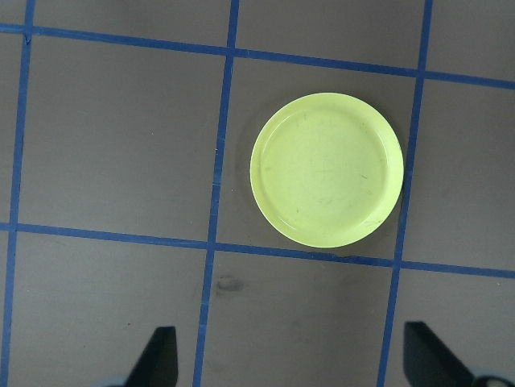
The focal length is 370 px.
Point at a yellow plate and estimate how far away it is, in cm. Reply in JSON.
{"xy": [326, 170], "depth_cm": 46.0}
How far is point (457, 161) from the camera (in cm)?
46.8
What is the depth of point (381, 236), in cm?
47.2
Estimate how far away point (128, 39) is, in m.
0.44
